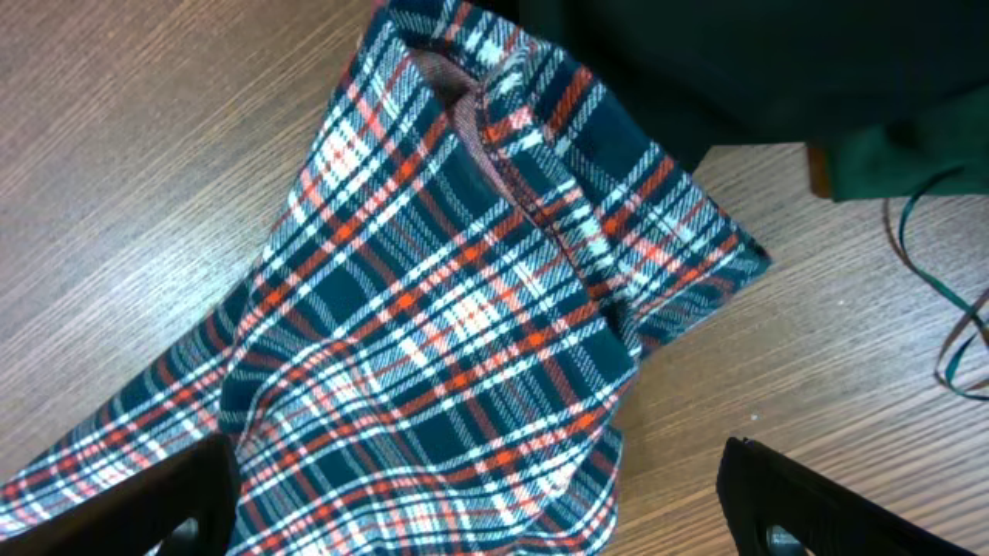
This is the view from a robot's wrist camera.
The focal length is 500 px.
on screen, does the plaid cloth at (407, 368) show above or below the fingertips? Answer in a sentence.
The plaid cloth at (407, 368) appears above the fingertips in the image.

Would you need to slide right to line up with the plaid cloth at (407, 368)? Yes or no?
no

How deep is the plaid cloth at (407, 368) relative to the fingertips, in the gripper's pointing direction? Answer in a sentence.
Looking down the gripper's axis, the fingertips are behind the plaid cloth at (407, 368) by 0.10 metres.

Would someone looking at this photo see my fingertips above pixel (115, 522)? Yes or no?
Yes.

